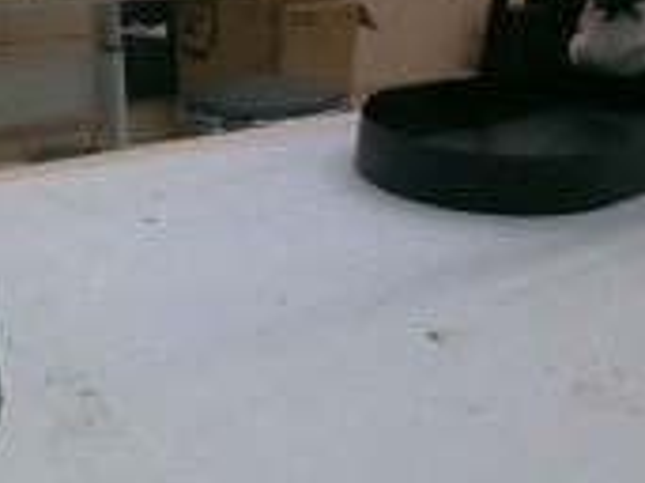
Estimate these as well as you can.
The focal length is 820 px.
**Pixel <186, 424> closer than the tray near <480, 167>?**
Yes

